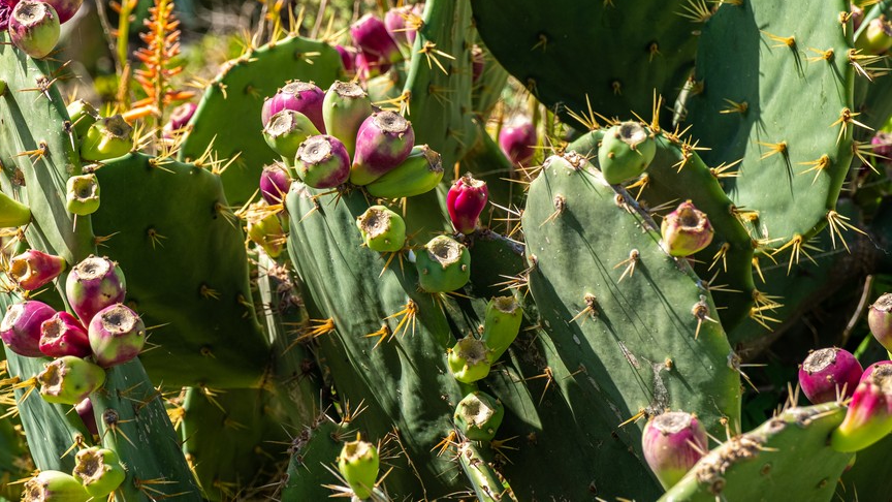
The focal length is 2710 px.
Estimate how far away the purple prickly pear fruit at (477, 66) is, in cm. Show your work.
Edges: (476, 45), (478, 82)
Physical size ≈ 3.4 cm
Apparent size = √((478 - 476)² + (82 - 45)²) = 37 px
Distance = focal length × physical size / apparent size = 2710 × 3.4 / 37 = 249.0 cm
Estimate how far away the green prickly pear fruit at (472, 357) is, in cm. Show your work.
Edges: (459, 339), (478, 381)
Physical size ≈ 3.6 cm
Apparent size = √((478 - 459)² + (381 - 339)²) = 46 px
Distance = focal length × physical size / apparent size = 2710 × 3.6 / 46 = 212.1 cm
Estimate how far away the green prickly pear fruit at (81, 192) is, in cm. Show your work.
Edges: (83, 174), (83, 216)
Physical size ≈ 3.3 cm
Apparent size = 216 - 174 = 42 px
Distance = focal length × physical size / apparent size = 2710 × 3.3 / 42 = 212.9 cm
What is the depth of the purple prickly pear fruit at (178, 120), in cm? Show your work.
Edges: (190, 102), (168, 137)
Physical size ≈ 4.0 cm
Apparent size = √((190 - 168)² + (137 - 102)²) = 41 px
Distance = focal length × physical size / apparent size = 2710 × 4.0 / 41 = 264.4 cm
